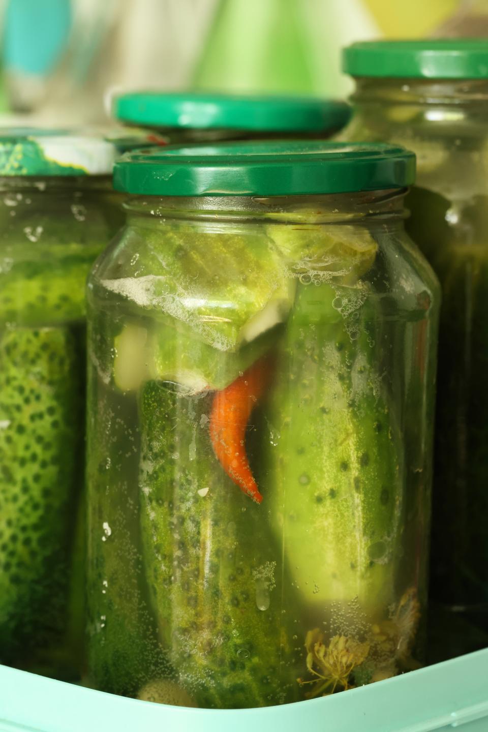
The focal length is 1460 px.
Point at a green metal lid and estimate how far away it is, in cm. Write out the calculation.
Pixel: (265, 169)
Opposite edges: (113, 171), (414, 164)
Size in the image = sqrt((414 - 113)^2 + (171 - 164)^2) = 301 px
True size: about 8.6 cm
Distance from the camera = focal length * true size / size in the image = 1460 * 8.6 / 301 = 41.7 cm
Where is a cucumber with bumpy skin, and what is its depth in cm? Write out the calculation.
Pixel: (334, 458)
Opposite edges: (319, 288), (369, 616)
Size in the image = sqrt((369 - 319)^2 + (616 - 288)^2) = 332 px
True size: about 9.7 cm
Distance from the camera = focal length * true size / size in the image = 1460 * 9.7 / 332 = 42.7 cm
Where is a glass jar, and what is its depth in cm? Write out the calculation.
Pixel: (259, 427)
Opposite edges: (246, 704), (276, 146)
Size in the image = sqrt((276 - 246)^2 + (704 - 146)^2) = 559 px
True size: about 16.3 cm
Distance from the camera = focal length * true size / size in the image = 1460 * 16.3 / 559 = 42.6 cm
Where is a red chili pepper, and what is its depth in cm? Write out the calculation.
Pixel: (237, 422)
Opposite edges: (234, 482), (256, 361)
Size in the image = sqrt((256 - 234)^2 + (482 - 361)^2) = 123 px
True size: about 3.5 cm
Distance from the camera = focal length * true size / size in the image = 1460 * 3.5 / 123 = 41.5 cm
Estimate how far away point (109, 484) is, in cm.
44.7
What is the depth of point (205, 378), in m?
0.419
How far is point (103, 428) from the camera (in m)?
0.448
